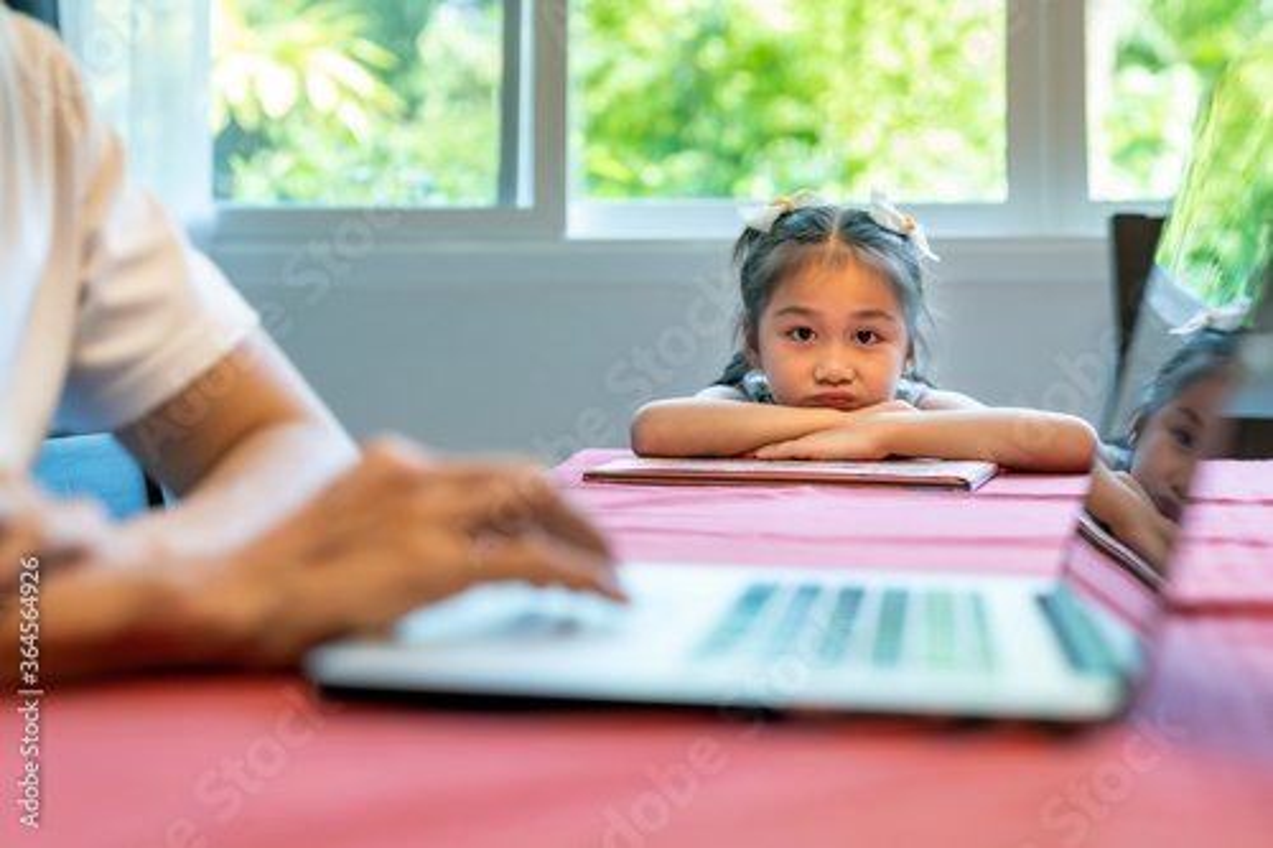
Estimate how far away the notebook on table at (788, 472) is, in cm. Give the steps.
Edge pixels: (595, 467), (992, 474)
Real span ≈ 36.8 cm
Span in pixels = sqrt((992 - 595)^2 + (474 - 467)^2) = 397 px
Focal length ≈ 1380 px
Distance = focal length * real span / span in pixels = 1380 * 36.8 / 397 = 127.9 cm
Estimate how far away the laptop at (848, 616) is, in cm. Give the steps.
Edge pixels: (304, 672), (1272, 61)
Real span ≈ 35.4 cm
Span in pixels = sqrt((1272 - 304)^2 + (672 - 61)^2) = 1145 px
Distance = focal length * real span / span in pixels = 1380 * 35.4 / 1145 = 42.7 cm
